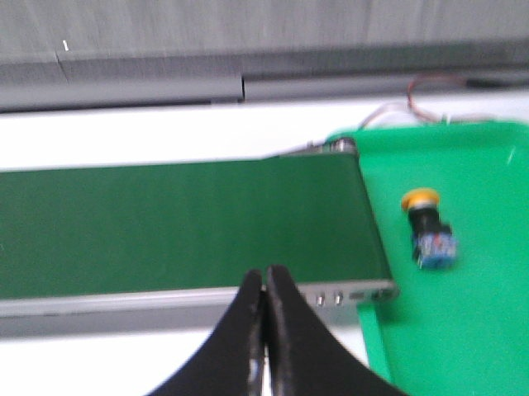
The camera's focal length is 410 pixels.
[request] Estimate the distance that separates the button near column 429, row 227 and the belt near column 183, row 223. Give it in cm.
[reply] 22.5 centimeters
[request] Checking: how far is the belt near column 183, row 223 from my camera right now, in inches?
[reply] 13.7 inches
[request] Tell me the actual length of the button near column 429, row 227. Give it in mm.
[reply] 80 millimeters
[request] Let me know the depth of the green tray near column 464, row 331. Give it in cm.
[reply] 34.3 centimeters
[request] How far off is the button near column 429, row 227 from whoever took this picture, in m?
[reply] 0.380 meters
